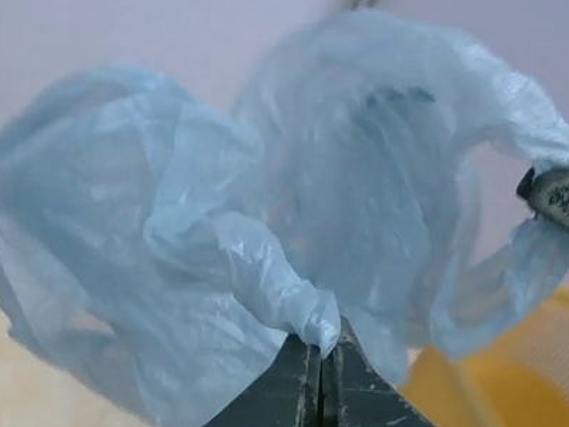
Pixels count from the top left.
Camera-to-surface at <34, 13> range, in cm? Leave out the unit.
60.7

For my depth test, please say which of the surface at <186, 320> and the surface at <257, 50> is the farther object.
surface at <257, 50>

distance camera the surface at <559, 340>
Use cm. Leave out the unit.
60.0

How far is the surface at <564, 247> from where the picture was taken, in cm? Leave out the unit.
22.3

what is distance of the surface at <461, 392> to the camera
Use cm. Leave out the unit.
43.8

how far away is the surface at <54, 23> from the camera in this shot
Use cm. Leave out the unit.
62.7

